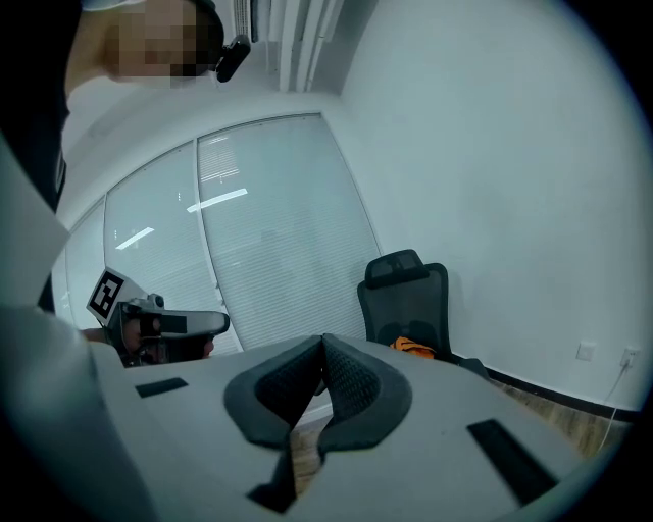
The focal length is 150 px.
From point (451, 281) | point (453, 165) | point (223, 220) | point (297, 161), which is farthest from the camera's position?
point (297, 161)

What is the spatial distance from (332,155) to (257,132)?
0.643 m

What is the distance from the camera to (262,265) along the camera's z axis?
2.972ft

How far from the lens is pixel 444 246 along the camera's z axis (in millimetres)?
729

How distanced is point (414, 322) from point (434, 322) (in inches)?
3.85

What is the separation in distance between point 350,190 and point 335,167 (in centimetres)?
21.7

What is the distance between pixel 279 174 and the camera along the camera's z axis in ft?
3.234

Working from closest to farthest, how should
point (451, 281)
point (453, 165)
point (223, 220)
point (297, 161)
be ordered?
point (453, 165) < point (451, 281) < point (223, 220) < point (297, 161)

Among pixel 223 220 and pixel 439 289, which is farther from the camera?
pixel 223 220

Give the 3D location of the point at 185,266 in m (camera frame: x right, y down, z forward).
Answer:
(-0.892, 0.057, 0.787)

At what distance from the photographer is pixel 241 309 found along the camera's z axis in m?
0.848

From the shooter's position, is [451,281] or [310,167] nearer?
[451,281]

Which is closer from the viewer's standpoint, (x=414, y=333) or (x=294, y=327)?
(x=414, y=333)

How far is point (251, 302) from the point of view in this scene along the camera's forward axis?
0.867 metres

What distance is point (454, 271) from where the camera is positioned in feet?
2.279

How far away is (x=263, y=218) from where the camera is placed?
93.5 centimetres

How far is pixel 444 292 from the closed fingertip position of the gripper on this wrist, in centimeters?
81.7

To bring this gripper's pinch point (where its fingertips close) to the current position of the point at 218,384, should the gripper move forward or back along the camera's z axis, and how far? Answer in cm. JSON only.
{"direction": "back", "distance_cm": 6.7}

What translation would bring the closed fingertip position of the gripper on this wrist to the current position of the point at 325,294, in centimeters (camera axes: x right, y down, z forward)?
(1.4, 18.2, 86.9)

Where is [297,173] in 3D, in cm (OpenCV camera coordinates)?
(-19.6, -60.1, 101.6)

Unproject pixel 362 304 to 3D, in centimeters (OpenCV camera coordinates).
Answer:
(23.8, 29.3, 93.2)

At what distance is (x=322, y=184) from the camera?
3.442 ft

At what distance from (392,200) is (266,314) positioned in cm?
109.2

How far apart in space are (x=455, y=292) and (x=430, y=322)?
25.3 centimetres

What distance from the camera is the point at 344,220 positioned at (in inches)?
41.57

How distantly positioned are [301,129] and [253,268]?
117.3 centimetres

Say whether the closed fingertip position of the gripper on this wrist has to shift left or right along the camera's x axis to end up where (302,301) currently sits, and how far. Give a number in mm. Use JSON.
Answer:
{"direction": "left", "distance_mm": 133}
